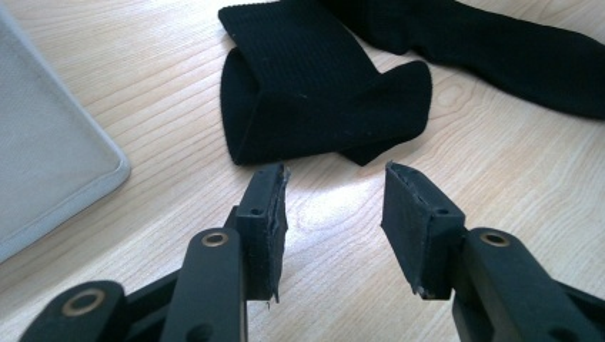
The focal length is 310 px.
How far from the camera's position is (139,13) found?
21.7 centimetres

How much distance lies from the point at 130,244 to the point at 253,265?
88 mm

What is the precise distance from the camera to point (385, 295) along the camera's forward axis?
0.430ft

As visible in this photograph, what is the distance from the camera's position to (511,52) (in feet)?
0.68

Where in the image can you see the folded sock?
[314,93]

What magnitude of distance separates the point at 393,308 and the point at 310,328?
36mm

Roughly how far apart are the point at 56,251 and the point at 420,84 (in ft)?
0.62

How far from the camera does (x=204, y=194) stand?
150 millimetres

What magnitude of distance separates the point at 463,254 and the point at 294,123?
10.0cm

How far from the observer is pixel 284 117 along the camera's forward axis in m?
0.15

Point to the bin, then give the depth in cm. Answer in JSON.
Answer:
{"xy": [50, 158], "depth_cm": 11.4}

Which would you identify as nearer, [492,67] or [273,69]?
[273,69]

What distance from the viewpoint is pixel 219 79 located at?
7.47 inches

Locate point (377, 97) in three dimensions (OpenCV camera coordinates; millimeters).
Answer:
(41, -40, 169)

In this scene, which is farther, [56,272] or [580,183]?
[580,183]

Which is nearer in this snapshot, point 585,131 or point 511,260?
point 511,260

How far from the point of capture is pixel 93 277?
12.7 centimetres

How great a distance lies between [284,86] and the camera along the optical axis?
170mm

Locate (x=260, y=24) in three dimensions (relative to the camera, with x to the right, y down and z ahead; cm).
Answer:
(-2.7, -9.4, 19.8)
